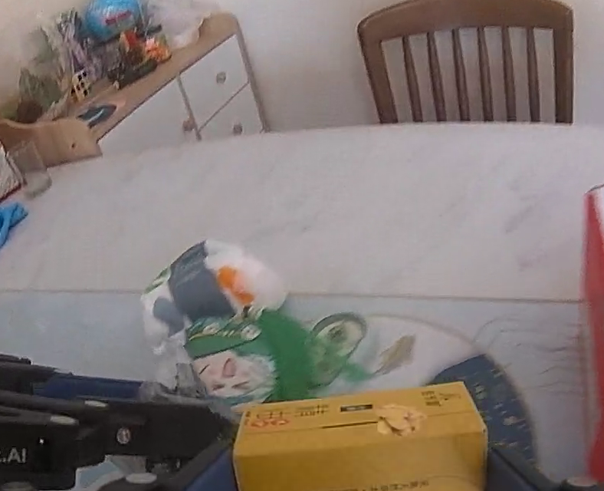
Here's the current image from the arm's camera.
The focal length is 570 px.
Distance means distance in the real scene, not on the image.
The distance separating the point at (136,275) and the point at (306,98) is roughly 0.990 m.
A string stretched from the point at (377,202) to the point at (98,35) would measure 1.041 m.
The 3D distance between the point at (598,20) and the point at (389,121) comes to 0.539 m.
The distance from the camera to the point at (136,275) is 0.560 m.
